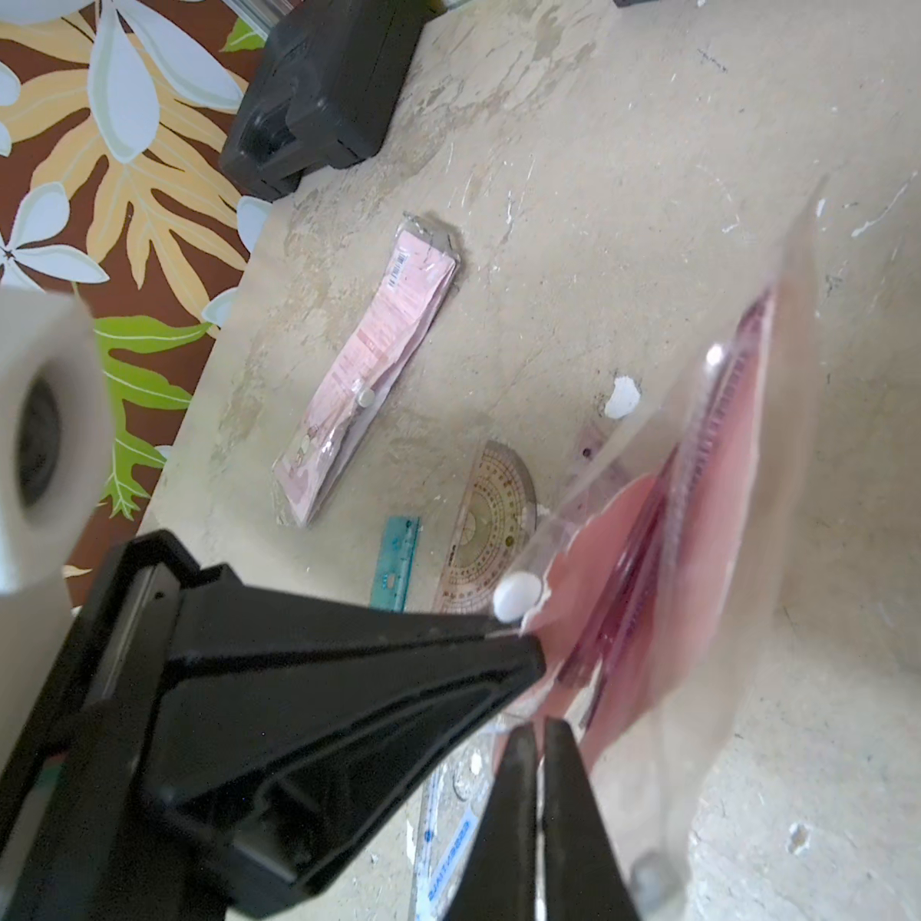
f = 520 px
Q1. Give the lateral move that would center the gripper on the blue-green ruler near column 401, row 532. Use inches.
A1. Looks like 3.3 in left.

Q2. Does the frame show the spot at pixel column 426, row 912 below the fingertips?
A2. Yes.

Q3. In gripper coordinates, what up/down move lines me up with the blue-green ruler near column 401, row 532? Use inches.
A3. Move 3.7 in down.

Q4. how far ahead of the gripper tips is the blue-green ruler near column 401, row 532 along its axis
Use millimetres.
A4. Approximately 206 mm.

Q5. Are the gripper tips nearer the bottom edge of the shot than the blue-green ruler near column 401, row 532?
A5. Yes.

